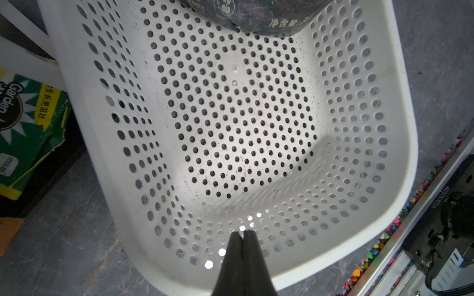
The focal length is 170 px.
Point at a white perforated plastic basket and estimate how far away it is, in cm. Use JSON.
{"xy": [239, 131], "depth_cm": 20.1}
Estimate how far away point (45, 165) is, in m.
0.159
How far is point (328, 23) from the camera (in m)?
0.184
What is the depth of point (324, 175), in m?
0.209
